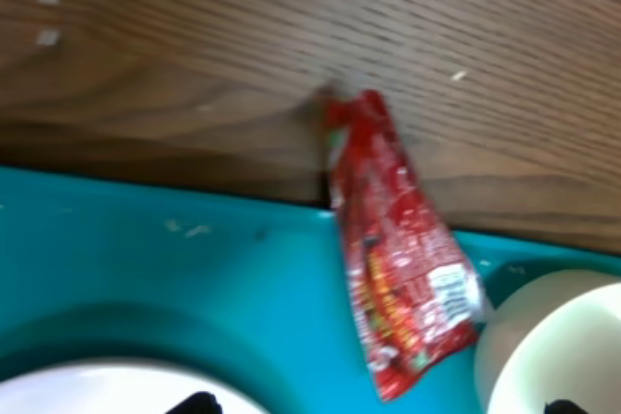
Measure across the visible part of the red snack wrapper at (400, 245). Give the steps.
Real size ≈ 12.2 cm
Edge pixels: (356, 97), (436, 362)
Apparent size = √((436 − 356)² + (362 − 97)²) = 277 px
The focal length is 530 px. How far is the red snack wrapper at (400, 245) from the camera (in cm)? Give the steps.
Distance = focal length × real size / apparent size = 530 × 12.2 / 277 = 23.3 cm
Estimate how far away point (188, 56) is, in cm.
21.0
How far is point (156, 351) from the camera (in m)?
0.24
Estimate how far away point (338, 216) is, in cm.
22.0
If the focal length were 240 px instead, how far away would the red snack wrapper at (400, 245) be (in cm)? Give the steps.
Distance = focal length × real size / apparent size = 240 × 12.2 / 277 = 10.6 cm
